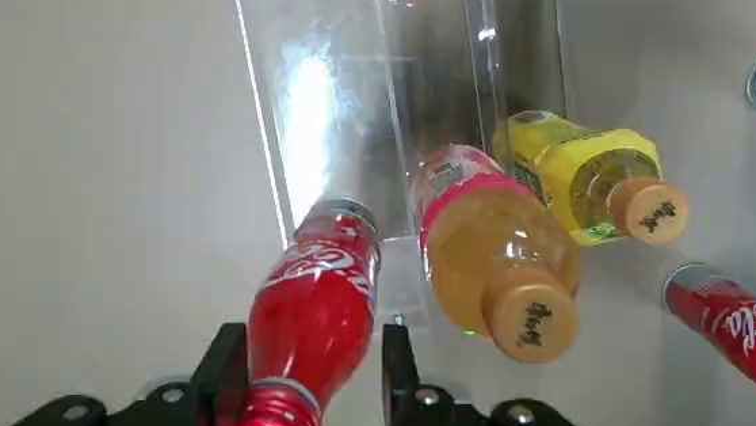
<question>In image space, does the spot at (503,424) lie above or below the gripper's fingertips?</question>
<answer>The spot at (503,424) appears below the gripper's fingertips in the camera image.</answer>
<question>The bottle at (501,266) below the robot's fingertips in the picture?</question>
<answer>No.</answer>
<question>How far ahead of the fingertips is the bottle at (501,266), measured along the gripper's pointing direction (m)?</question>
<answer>0.046 metres or so.</answer>
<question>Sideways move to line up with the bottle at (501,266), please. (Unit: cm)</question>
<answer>6.7 centimetres to the right or so.</answer>
